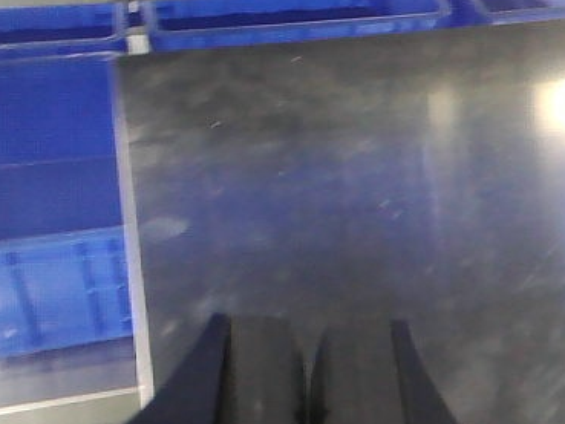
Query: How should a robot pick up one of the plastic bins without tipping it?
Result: It should grip the bin firmly by its rim and keep it level while lifting.
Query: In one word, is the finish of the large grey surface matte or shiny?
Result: Shiny
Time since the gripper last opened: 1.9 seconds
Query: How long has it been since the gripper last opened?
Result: It has been 1.9 seconds since the gripper last opened.
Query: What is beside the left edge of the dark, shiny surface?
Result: Blue plastic bins are beside its left edge.
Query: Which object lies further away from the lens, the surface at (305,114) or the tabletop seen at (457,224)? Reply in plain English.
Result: The surface at (305,114), I'd say.
